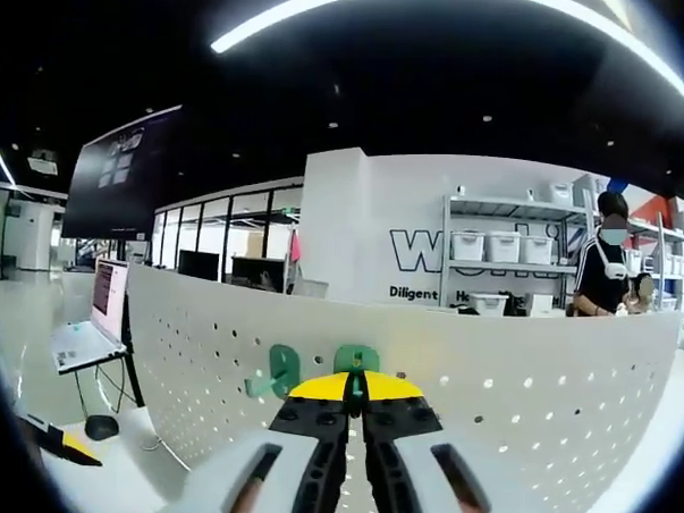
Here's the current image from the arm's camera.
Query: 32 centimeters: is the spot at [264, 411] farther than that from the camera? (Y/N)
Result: N
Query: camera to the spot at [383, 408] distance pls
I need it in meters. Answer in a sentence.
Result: From the viewpoint of this photo, the spot at [383, 408] is 0.076 meters away.
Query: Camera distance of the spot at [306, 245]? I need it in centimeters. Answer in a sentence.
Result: The range from the camera to the spot at [306, 245] is 281.3 centimeters.
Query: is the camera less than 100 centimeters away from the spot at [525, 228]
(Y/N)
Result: N
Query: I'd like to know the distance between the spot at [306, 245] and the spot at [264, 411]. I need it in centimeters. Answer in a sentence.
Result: A string stretched from the spot at [306, 245] to the spot at [264, 411] would measure 269.1 centimeters.
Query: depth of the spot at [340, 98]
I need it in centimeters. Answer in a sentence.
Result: The spot at [340, 98] appears at a camera distance of 208.8 centimeters.
